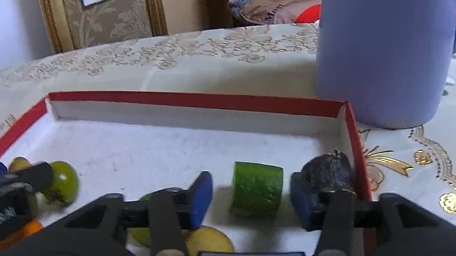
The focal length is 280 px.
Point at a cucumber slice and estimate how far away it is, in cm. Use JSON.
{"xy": [257, 183], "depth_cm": 14.5}
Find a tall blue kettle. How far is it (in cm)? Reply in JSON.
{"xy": [391, 33], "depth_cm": 20.2}
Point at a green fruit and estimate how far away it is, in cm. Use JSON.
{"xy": [62, 190], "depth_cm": 16.1}
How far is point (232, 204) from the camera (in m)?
0.15
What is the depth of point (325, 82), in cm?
27.1
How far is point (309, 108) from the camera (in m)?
0.22
